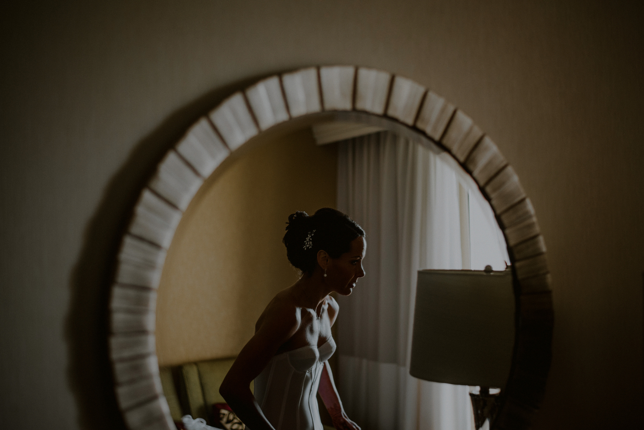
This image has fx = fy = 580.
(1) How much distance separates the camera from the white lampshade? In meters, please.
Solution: 1.53 m
